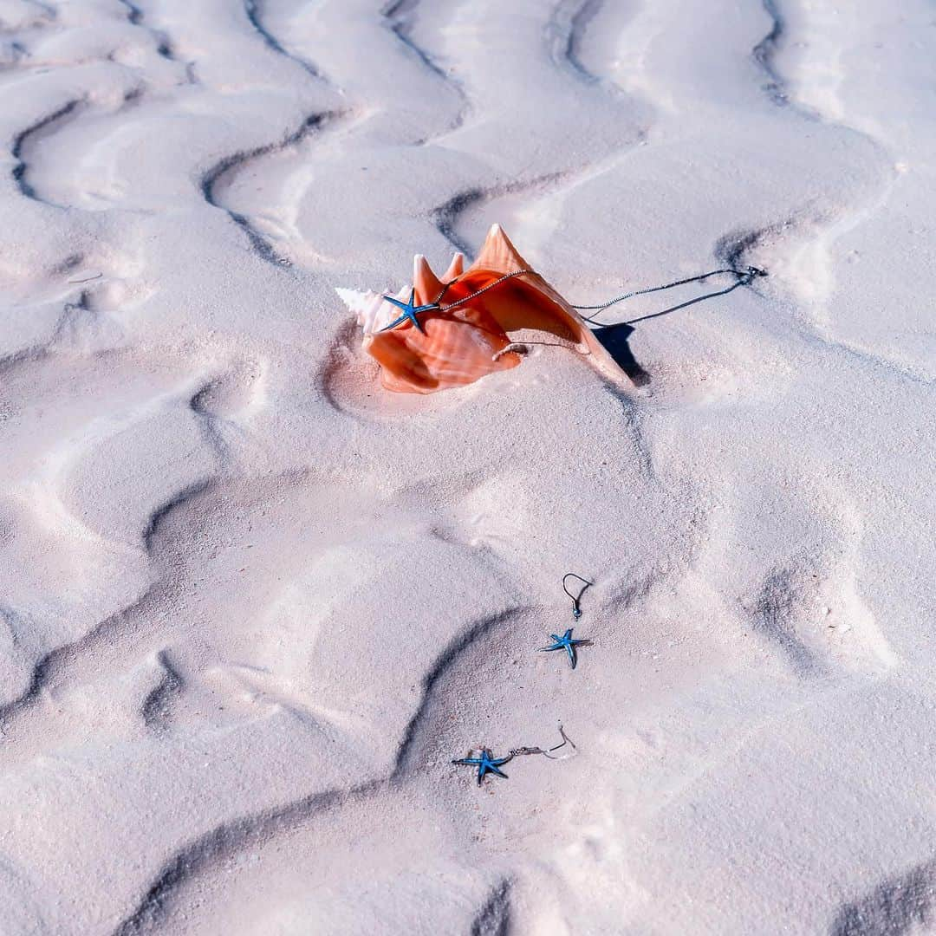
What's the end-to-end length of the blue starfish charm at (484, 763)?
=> 23 mm.
